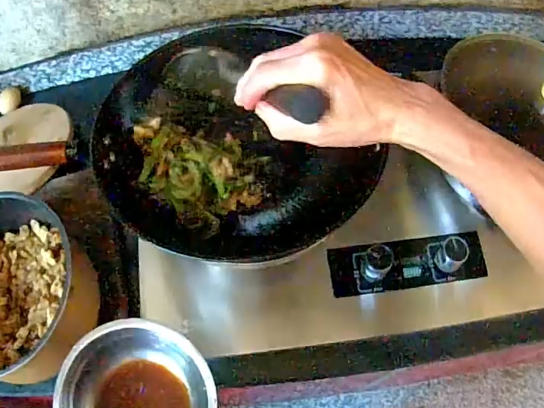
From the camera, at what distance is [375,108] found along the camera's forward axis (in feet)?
0.963

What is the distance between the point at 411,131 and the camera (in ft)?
0.994

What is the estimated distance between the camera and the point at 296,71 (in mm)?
292

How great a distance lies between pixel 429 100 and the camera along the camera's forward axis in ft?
1.013

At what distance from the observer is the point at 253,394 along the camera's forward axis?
50.64 inches

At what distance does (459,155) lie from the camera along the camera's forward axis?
296 mm

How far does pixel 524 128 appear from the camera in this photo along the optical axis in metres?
0.564
